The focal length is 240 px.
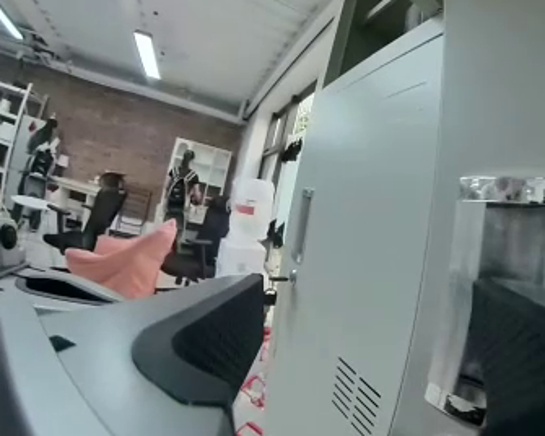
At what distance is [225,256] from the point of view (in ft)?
5.69

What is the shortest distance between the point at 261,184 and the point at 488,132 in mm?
1733

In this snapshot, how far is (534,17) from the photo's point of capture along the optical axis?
0.193 ft

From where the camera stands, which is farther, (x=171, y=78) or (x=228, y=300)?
(x=171, y=78)

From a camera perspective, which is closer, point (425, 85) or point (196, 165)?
point (425, 85)

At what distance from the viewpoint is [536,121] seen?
0.07 metres

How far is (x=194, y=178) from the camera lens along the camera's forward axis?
3751 millimetres

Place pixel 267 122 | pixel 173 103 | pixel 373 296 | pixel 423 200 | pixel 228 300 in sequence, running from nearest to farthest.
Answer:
1. pixel 228 300
2. pixel 423 200
3. pixel 373 296
4. pixel 267 122
5. pixel 173 103

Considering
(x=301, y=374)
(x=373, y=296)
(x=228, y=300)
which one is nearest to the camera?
(x=228, y=300)

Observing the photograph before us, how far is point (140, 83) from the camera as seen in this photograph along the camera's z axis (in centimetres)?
393.9

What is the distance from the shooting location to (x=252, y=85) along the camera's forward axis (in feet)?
11.65

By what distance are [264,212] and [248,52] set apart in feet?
7.01

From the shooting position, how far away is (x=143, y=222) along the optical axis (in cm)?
444.5

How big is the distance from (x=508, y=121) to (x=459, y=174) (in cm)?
4.7

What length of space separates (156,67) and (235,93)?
146.3cm

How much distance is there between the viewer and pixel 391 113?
0.648 ft

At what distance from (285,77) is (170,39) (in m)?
1.65

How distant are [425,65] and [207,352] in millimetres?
238

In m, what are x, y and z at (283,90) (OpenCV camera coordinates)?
(0.067, -1.575, 2.864)

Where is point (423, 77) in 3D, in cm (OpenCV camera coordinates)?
(12.3, -11.9, 15.8)

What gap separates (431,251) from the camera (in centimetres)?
14.4

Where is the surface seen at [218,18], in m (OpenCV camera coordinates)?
(-0.712, -1.974, 2.136)

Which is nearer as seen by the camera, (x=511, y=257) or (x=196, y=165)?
(x=511, y=257)
